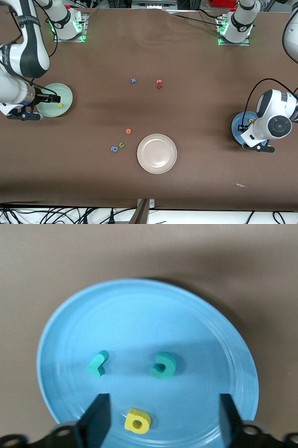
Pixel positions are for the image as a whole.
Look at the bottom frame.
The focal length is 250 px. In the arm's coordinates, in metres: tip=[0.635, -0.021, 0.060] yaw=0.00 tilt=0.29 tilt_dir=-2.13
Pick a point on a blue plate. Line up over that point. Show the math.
Blue plate: at (133, 320)
Where the gripper would land: (178, 359)
Gap right in the picture ~ -0.038 m
Gap up in the picture ~ 0.035 m
Picture right, in the arm's axes = (cos(yaw), sin(yaw)) = (cos(0.00), sin(0.00)) = (1.000, 0.000)
Picture up, in the arm's axes = (-sin(yaw), cos(yaw)) = (0.000, 1.000)
Move = gap right * picture right + gap up * picture up = -0.038 * (1.000, 0.000) + 0.035 * (0.000, 1.000) = (-0.038, 0.035) m
Goal = tip + move = (0.635, -0.021) + (-0.038, 0.035) = (0.597, 0.014) m
Distance to move = sqrt((-0.038)**2 + 0.035**2) = 0.052 m
Lined up already (within 0.02 m)? 0.052 >= 0.02, so no
